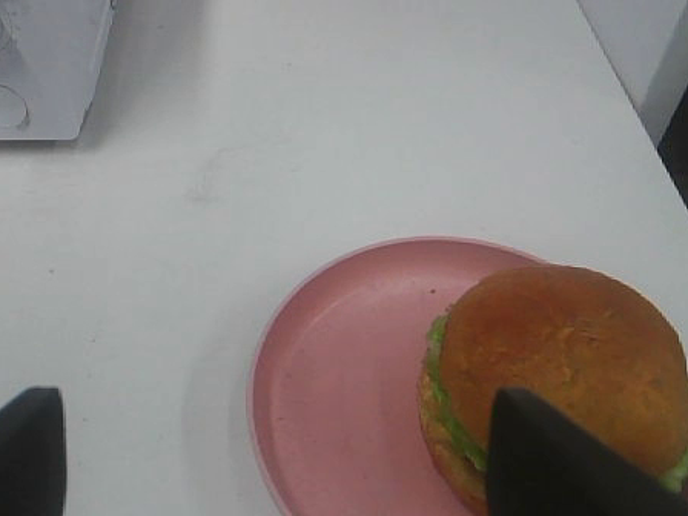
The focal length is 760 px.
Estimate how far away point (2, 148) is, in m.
0.54
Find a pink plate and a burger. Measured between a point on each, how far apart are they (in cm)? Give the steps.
Pink plate: at (349, 473), depth ≈ 36.7 cm
Burger: at (564, 332), depth ≈ 30.3 cm
Offset in the image plane ≈ 10.9 cm
Depth offset = 36.7 - 30.3 = 6.4 cm
Straight-line distance = √(offset in the image plane² + depth offset²) = √(10.9² + 6.4²) = 12.6 cm
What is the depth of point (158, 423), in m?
0.40
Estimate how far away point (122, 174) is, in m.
0.52
